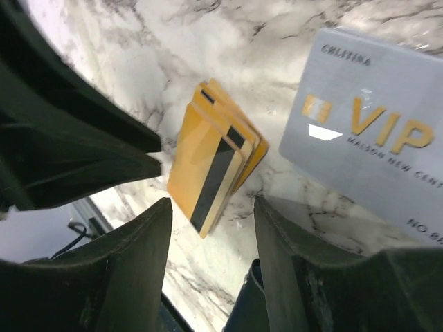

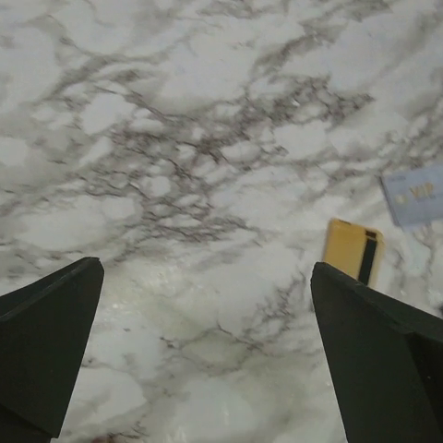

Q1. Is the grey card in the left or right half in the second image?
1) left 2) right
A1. 2)

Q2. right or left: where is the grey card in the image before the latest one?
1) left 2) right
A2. 2)

